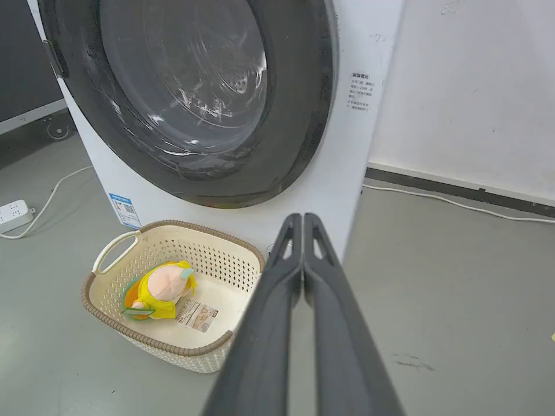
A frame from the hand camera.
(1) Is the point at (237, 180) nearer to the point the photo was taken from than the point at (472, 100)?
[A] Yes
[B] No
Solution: A
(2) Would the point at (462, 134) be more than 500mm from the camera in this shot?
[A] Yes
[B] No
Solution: A
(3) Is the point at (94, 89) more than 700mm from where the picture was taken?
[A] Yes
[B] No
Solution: B
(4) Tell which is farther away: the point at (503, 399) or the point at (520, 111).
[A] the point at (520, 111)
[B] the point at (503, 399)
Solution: A
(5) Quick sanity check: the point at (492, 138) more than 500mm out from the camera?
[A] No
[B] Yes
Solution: B
